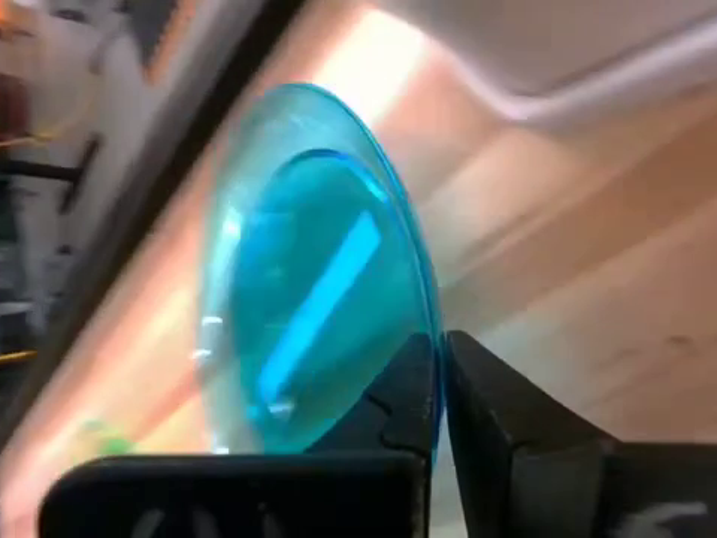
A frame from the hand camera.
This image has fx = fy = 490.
Depth-wise, the surface at [59, 437] or the surface at [496, 206]: which comes first?
The surface at [496, 206].
Depth-wise, the surface at [308, 154] or the surface at [115, 87]: which comes first?
The surface at [308, 154].
Depth-wise, the surface at [520, 407] or the surface at [17, 78]: which comes first?
The surface at [520, 407].
What is the true 3D distance from the surface at [166, 142] to the surface at [59, 437]? Roughly is fine.
0.29 meters.
depth from camera for the surface at [166, 142]
Roughly is fine.
0.25 meters.
Estimate the true distance between the surface at [496, 206] and the surface at [308, 154]. Roughly is fine.
0.08 meters.
Calculate the distance from the surface at [115, 87] to the surface at [520, 407]. Roughly is fine.
3.35 meters.
